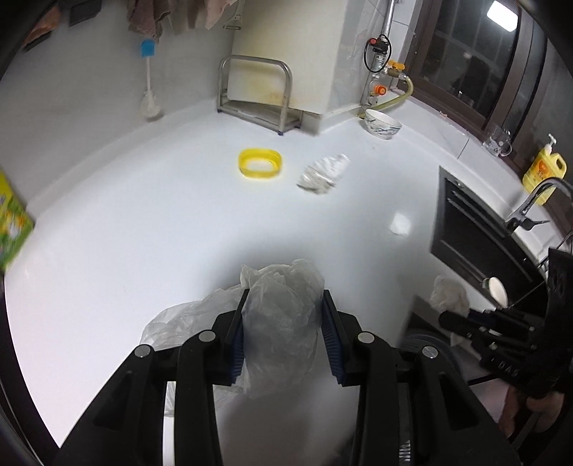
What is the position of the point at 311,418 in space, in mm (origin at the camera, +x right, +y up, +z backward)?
(23, -167, -155)

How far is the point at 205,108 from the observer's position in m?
0.47

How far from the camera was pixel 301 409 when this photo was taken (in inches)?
6.30

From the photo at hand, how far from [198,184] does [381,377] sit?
1.110ft

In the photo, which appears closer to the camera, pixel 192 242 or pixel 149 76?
pixel 192 242

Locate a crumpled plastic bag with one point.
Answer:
(282, 315)

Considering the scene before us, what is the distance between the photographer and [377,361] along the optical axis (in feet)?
0.20

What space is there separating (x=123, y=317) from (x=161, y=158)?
0.989ft

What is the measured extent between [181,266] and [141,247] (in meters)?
0.07

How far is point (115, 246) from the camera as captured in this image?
0.748 ft

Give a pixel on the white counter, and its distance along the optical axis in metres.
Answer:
(143, 233), 0.248 metres

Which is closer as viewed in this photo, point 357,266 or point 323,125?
point 357,266

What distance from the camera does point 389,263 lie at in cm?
28.1

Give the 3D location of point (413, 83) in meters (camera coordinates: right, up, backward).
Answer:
(0.485, 0.601, -0.574)

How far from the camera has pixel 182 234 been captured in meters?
0.26

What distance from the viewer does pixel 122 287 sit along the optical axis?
0.653 ft

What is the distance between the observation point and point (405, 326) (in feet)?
0.74

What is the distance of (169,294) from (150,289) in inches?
1.01

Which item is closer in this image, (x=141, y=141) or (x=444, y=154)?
(x=141, y=141)
